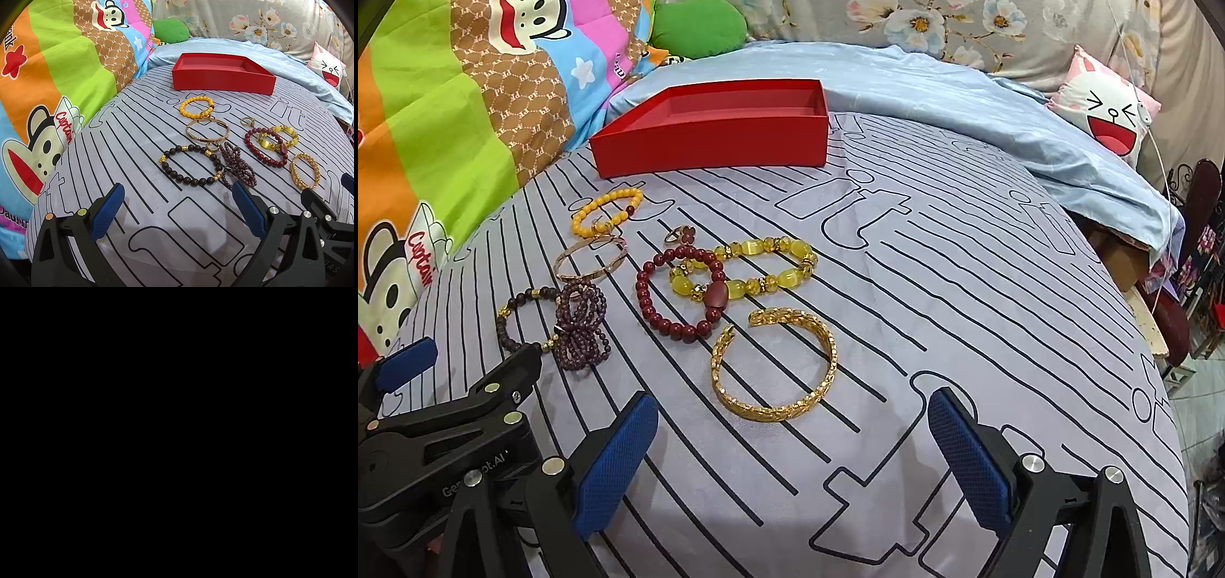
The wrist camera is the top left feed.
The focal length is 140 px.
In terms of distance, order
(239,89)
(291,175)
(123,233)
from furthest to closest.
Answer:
(239,89) > (291,175) > (123,233)

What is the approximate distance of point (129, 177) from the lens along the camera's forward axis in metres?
0.151

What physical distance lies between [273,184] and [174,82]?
0.873ft

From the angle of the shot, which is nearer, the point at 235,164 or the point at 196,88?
the point at 235,164

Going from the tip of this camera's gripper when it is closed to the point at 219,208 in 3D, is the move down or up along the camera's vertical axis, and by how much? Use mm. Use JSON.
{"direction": "down", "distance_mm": 28}

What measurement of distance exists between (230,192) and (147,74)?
16.96 inches

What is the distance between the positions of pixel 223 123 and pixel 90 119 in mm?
267

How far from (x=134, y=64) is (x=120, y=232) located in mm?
470

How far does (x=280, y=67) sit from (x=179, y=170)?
0.616 m

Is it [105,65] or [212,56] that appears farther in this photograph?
[212,56]

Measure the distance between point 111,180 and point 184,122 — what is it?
13.5 centimetres

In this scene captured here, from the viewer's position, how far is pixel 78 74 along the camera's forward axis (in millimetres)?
235

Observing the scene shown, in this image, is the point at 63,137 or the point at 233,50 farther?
the point at 233,50

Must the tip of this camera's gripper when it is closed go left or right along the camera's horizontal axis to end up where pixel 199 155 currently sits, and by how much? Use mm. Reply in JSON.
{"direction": "right", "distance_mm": 28}

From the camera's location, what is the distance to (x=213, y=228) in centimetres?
10.3

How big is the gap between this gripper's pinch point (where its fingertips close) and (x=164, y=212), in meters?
0.035

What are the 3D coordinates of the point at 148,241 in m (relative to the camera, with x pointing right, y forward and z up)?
(-0.026, 0.099, -0.090)

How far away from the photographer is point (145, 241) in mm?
99

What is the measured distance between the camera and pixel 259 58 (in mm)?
444

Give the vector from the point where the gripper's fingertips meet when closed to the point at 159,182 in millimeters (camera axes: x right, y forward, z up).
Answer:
(-18, 13, -8)

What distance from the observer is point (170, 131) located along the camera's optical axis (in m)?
0.198

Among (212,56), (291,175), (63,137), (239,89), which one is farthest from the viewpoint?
(212,56)

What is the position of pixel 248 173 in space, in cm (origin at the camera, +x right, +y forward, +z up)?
(7.6, 12.9, -3.1)

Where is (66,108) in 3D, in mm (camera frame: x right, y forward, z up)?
(-243, 219, 77)

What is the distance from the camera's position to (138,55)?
16.49 inches

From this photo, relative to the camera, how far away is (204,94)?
26.9 cm

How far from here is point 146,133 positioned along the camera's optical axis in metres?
0.200
